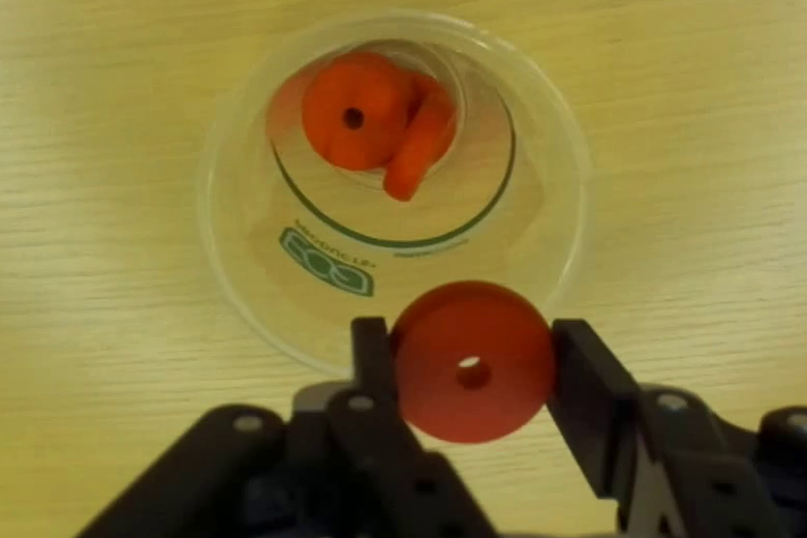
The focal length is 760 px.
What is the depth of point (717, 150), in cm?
28.0
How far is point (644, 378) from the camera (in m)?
0.325
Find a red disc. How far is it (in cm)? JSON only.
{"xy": [471, 338], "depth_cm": 15.6}
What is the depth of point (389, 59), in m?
0.263
